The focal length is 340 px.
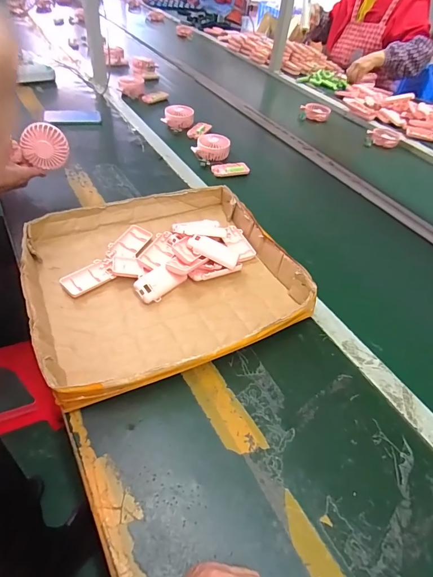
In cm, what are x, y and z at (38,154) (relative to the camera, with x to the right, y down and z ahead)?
(-33.9, -25.5, 65.7)

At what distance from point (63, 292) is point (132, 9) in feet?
6.824

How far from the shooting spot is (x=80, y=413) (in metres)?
0.434

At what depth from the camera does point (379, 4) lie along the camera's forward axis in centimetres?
135.4

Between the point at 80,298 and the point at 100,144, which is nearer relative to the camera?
the point at 80,298

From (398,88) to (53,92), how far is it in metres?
2.257

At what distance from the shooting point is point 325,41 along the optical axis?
5.135 ft

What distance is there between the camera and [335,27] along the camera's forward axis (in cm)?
150.2

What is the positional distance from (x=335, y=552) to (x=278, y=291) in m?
0.360

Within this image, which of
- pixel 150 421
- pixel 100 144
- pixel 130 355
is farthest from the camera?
pixel 100 144

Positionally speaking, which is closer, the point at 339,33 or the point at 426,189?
the point at 426,189

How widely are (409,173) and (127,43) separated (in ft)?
3.959

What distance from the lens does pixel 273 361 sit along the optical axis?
0.519 metres

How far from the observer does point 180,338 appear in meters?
0.517

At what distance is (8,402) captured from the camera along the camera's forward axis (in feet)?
3.874

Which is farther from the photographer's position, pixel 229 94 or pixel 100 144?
pixel 229 94

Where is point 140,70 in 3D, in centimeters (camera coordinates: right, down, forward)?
(-27.8, -79.4, 125.1)

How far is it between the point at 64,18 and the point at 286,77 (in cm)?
112.7

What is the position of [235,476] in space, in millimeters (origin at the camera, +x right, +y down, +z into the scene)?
(22, 223, 408)

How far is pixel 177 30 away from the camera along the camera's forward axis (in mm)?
1667

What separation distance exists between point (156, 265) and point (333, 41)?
1.530 meters

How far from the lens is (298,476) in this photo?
415 millimetres

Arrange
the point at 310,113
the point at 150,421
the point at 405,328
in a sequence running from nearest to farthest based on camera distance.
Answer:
the point at 150,421 → the point at 405,328 → the point at 310,113
